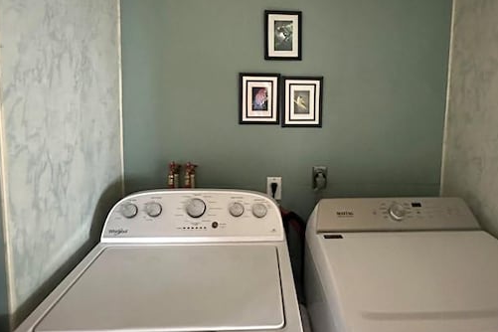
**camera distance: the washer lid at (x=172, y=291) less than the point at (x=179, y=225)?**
Yep.

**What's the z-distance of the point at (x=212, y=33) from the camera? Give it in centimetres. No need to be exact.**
153 centimetres.

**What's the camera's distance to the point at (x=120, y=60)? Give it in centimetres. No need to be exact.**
152 centimetres.

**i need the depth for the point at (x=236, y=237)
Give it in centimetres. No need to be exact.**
130 centimetres.

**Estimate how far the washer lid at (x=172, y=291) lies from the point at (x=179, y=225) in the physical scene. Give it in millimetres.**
291 millimetres.

